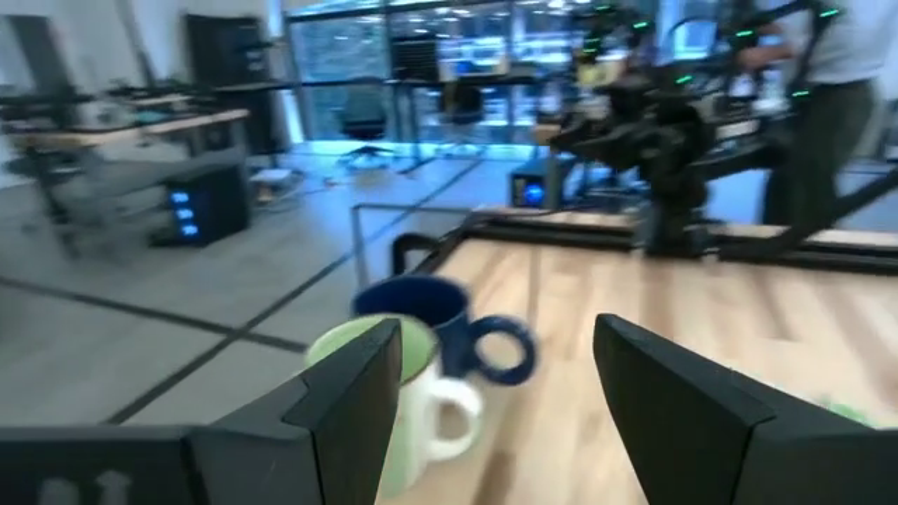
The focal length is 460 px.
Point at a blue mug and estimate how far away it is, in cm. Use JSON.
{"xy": [423, 296], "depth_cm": 43.9}
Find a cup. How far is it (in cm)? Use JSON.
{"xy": [428, 390], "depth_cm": 28.7}
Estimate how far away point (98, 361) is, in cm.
208.6
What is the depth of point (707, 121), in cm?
65.2
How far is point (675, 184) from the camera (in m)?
0.699
